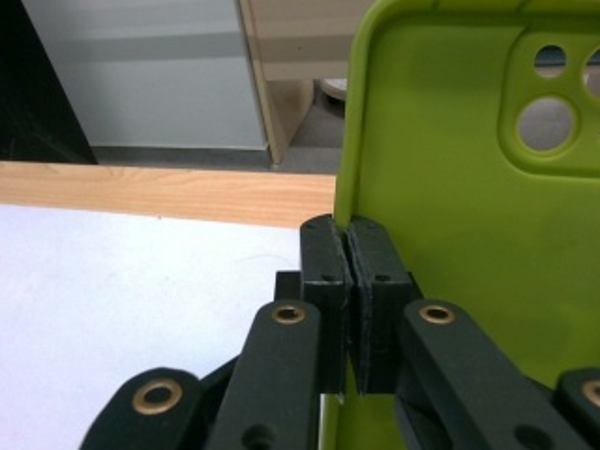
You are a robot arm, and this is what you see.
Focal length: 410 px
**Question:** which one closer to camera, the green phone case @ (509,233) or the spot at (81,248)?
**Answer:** The green phone case @ (509,233).

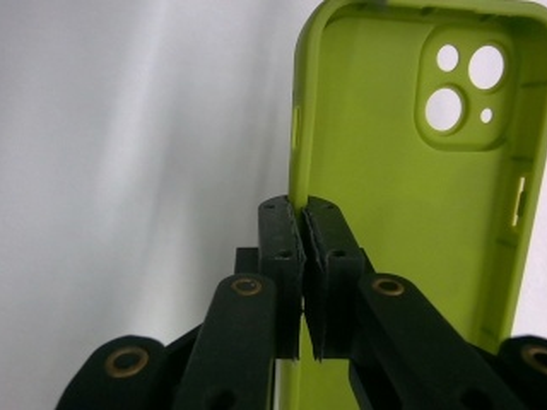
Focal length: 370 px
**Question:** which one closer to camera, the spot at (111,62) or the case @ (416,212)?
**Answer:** The case @ (416,212).

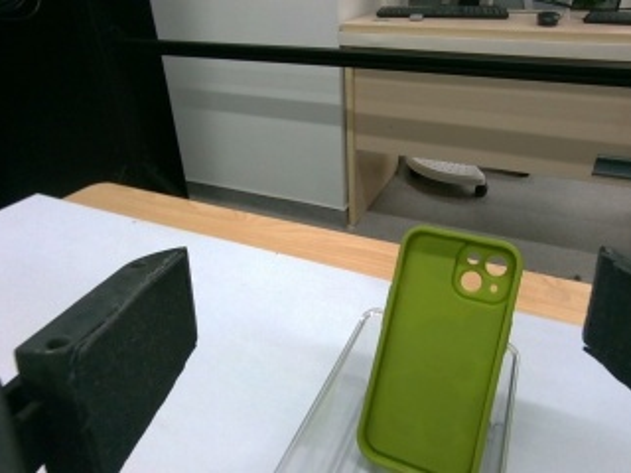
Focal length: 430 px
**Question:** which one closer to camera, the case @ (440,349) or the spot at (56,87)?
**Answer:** The case @ (440,349).

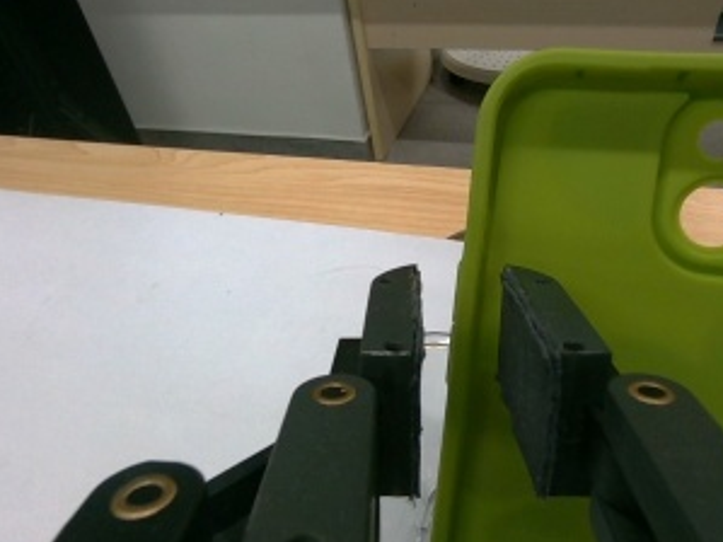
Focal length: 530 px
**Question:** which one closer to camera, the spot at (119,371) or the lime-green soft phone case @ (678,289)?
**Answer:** The lime-green soft phone case @ (678,289).

